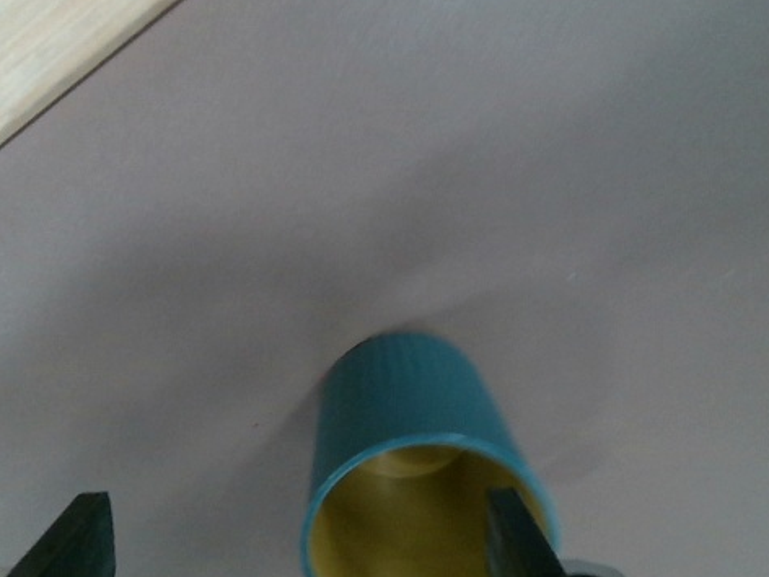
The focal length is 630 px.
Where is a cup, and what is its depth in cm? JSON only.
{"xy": [390, 476], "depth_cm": 28.5}
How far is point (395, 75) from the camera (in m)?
0.250
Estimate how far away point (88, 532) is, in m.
0.135
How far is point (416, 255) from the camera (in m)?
0.269
